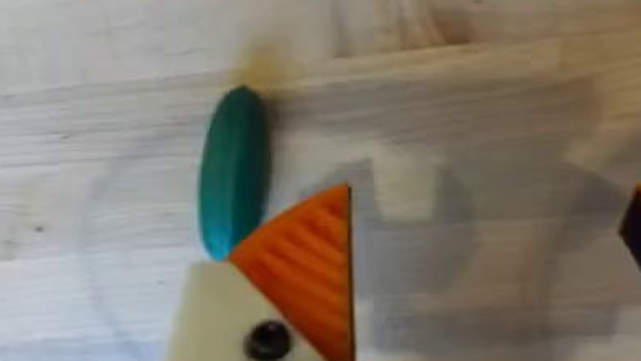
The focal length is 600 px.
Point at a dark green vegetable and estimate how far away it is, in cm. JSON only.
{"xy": [233, 166], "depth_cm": 29.8}
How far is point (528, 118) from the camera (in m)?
0.323
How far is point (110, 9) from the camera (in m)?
0.341
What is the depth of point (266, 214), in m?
0.331
